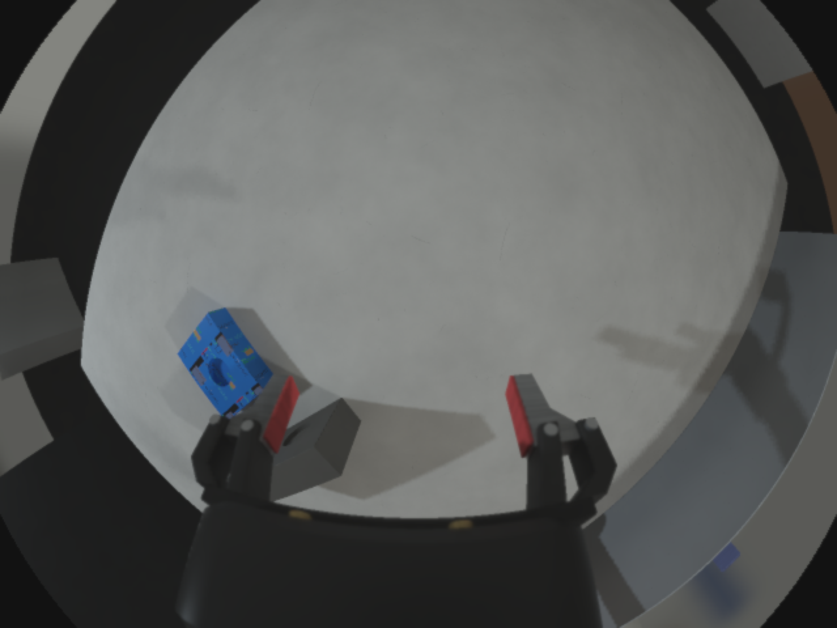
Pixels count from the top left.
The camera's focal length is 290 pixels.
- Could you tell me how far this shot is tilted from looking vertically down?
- Approximately 11 degrees
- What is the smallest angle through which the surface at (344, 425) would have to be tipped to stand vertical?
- Approximately 0 degrees
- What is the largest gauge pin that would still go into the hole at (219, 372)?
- Approximately 28 mm
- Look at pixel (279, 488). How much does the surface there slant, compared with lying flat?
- Approximately 0 degrees
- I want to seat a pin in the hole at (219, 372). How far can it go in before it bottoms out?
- Approximately 8 mm
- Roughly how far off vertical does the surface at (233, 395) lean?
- Approximately 90 degrees
